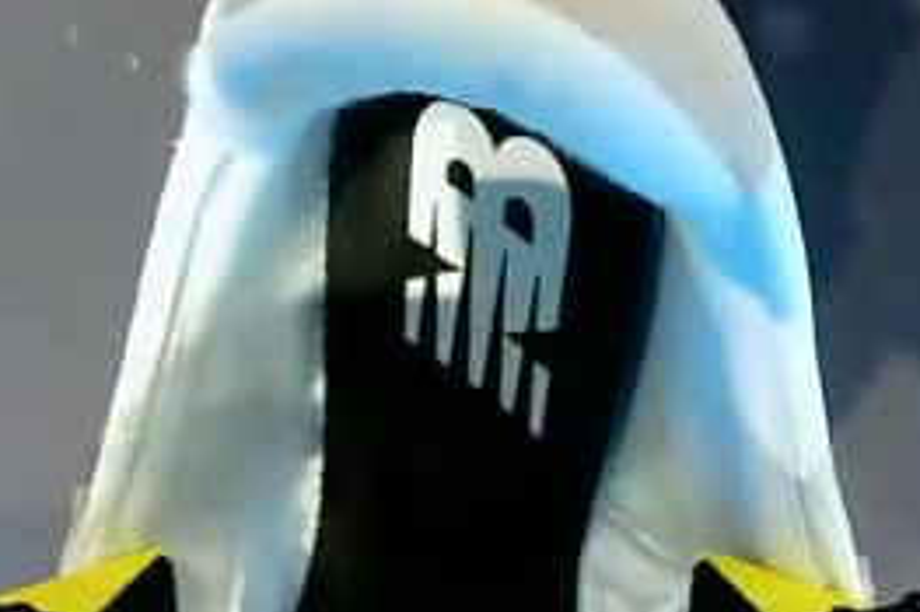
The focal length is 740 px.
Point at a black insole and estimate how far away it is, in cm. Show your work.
Location: (491, 267)
Edges: (325, 463), (597, 487)
Size in pixels = sqrt((597 - 325)^2 + (487 - 463)^2) = 273 px
Real size ≈ 5.2 cm
Depth = focal length * real size / size in pixels = 740 * 5.2 / 273 = 14.1 cm
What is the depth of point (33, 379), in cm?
20.0
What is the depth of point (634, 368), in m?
0.13
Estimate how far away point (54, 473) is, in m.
0.21
